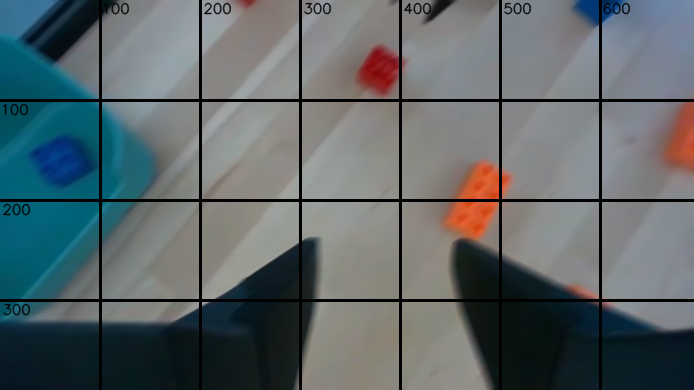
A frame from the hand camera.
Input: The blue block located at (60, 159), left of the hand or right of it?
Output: Left
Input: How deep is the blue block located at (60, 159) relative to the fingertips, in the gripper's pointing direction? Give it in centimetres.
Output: Around 18.1 cm
